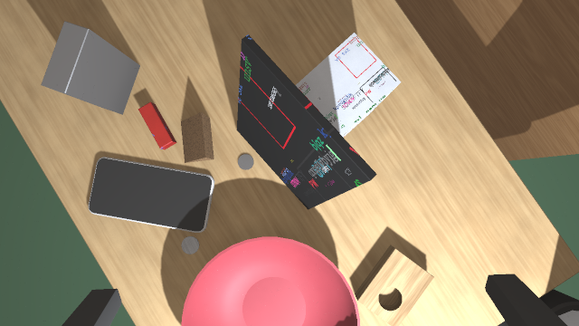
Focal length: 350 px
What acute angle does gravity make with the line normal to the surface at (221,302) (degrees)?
35

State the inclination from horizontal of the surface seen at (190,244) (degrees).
0

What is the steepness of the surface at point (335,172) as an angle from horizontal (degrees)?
75

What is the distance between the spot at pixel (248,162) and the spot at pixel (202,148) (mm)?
62

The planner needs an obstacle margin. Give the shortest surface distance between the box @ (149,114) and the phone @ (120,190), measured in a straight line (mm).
22

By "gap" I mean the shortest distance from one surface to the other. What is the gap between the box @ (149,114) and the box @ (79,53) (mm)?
24

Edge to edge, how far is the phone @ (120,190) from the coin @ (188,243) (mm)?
6

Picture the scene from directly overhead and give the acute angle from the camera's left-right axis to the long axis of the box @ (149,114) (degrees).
60

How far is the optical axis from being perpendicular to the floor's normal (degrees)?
86

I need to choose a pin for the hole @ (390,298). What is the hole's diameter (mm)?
28

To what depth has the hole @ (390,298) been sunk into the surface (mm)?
17

